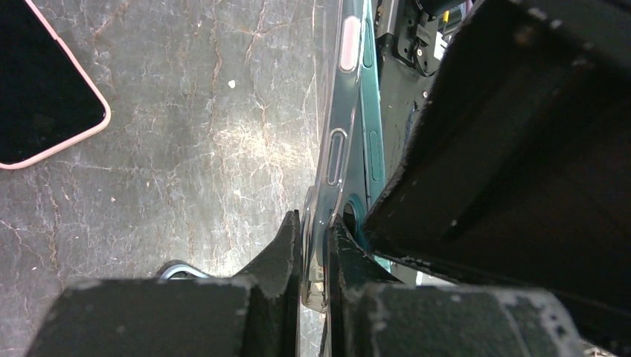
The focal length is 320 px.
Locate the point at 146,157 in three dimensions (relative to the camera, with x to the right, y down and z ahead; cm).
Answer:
(-13.7, -1.7, 25.2)

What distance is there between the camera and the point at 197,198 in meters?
0.274

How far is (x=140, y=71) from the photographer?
24.9cm

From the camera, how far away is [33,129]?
0.206 metres

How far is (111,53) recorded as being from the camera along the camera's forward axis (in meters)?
0.239

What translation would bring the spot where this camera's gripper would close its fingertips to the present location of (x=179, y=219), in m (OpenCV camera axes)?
(-0.115, 0.014, 0.116)

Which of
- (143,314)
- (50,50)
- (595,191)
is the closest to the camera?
(143,314)

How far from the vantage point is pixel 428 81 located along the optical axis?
1.438ft

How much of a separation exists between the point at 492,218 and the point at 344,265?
0.123 feet

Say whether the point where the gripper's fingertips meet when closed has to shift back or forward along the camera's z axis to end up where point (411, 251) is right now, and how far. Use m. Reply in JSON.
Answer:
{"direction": "back", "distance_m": 0.059}

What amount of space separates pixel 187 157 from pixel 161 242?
0.072 m

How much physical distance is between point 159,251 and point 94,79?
0.138 metres

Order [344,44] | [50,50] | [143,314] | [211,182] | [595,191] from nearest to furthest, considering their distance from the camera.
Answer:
[143,314]
[595,191]
[344,44]
[50,50]
[211,182]

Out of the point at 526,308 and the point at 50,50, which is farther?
the point at 50,50

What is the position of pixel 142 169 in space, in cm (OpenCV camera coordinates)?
(-13.9, -0.8, 25.0)

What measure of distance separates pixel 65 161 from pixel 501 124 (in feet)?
0.877

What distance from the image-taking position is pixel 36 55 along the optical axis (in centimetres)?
20.7

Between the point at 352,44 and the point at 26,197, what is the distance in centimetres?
23.7

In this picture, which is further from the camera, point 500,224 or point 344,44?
point 344,44

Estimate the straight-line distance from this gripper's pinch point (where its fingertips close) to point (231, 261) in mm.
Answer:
171

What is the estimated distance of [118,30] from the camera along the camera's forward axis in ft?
0.792

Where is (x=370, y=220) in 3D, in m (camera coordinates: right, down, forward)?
(0.016, 0.014, 0.105)

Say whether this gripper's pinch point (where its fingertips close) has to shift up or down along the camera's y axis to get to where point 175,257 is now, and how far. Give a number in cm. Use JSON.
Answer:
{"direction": "down", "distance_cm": 4.6}

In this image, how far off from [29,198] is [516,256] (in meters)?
0.277

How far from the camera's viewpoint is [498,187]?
0.226 feet

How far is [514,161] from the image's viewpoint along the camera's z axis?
0.065m

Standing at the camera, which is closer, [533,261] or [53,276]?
[533,261]
